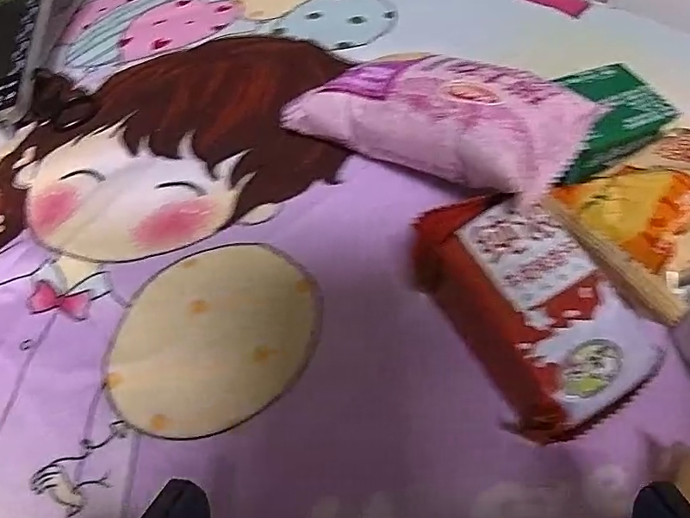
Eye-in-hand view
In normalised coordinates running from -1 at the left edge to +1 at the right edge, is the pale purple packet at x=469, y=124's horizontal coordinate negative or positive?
positive
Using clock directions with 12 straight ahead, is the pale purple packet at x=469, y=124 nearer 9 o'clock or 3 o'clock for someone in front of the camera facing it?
9 o'clock
